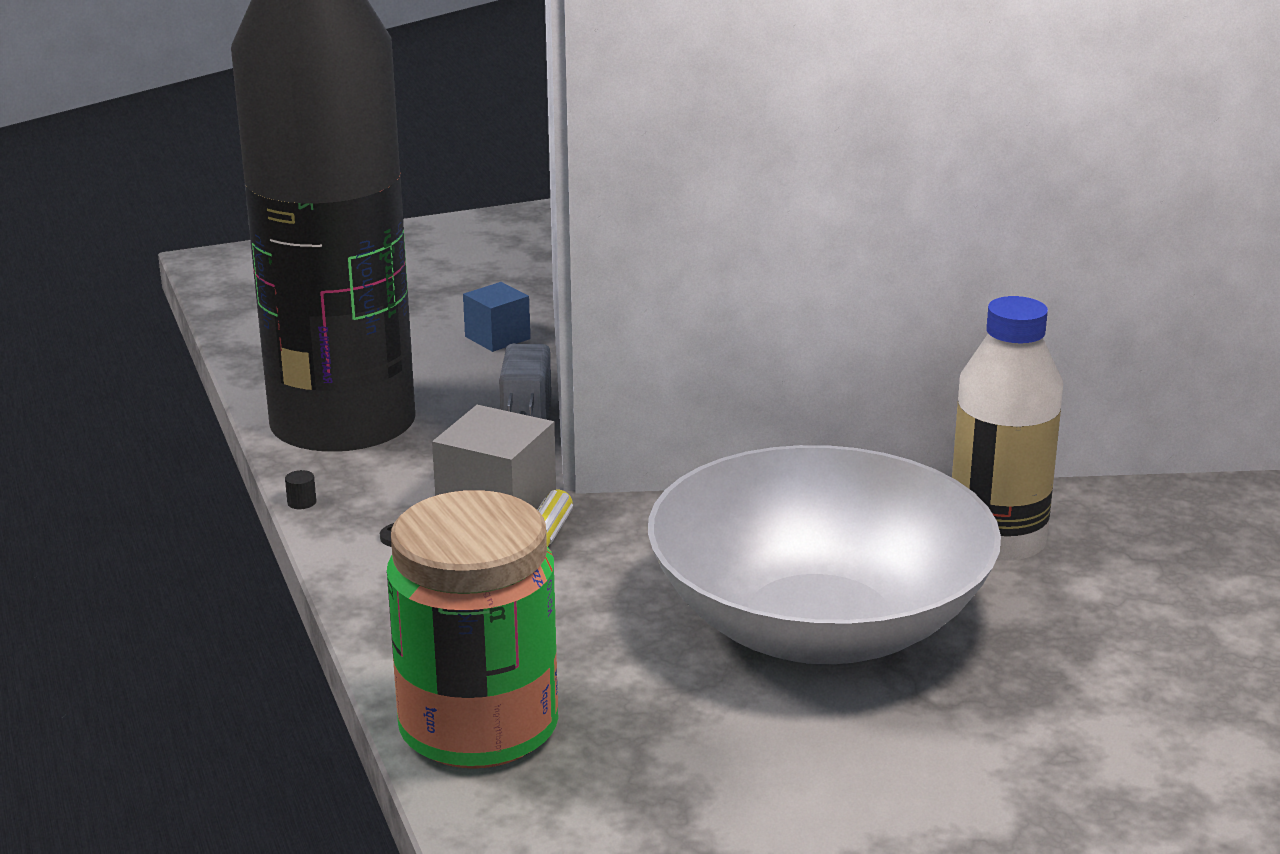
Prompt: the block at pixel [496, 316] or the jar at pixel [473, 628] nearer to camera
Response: The jar, it seems.

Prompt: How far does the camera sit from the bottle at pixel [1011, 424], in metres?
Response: Estimated at 1.017 m.

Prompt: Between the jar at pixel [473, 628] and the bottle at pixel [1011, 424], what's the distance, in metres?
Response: Approximately 0.320 m.

